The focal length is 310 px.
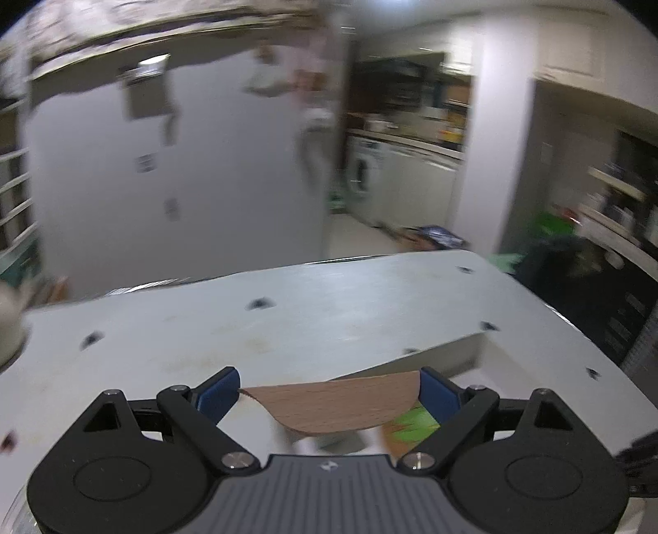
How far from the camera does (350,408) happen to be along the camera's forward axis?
13.2 cm

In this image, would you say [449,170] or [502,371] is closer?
[502,371]

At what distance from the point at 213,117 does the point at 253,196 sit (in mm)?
316

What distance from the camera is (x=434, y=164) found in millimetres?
1926

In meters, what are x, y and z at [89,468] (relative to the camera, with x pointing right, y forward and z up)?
(-0.053, 0.044, -0.037)

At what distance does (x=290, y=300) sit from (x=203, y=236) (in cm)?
71.7

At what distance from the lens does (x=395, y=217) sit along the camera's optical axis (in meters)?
2.483

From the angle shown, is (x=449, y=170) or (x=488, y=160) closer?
(x=488, y=160)

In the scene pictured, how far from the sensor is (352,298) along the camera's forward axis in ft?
1.534

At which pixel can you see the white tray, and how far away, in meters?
[444, 355], 0.325 meters

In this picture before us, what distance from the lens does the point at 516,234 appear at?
1.582 m

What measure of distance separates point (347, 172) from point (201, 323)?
2931 mm

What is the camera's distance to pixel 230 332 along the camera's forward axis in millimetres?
378

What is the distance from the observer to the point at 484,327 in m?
0.432

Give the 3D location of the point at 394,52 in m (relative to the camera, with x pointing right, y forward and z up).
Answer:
(0.581, 1.997, 2.175)

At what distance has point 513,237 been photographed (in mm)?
1585

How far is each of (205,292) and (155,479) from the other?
0.428 metres

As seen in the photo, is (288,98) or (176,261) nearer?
(288,98)

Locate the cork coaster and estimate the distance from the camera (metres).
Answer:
(411, 425), 0.272 metres
